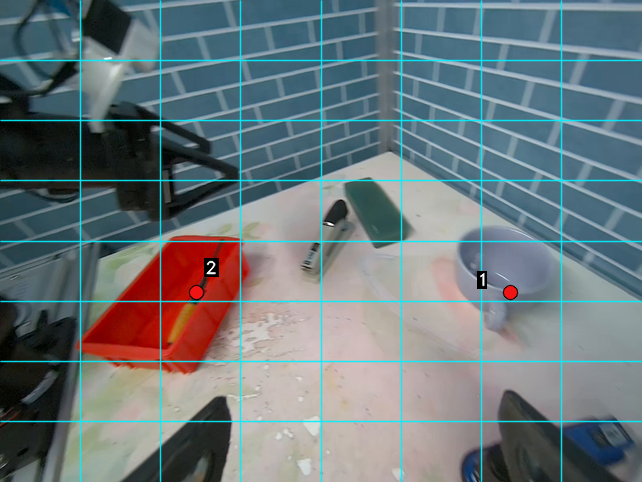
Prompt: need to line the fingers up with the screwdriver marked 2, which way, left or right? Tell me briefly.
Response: I'm going with left.

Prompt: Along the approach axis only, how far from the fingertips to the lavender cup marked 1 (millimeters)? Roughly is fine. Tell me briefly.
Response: Estimated 197 mm.

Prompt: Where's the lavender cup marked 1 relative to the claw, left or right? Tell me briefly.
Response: Looks like right.

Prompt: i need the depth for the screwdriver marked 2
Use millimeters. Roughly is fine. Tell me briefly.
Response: That's 401 mm.

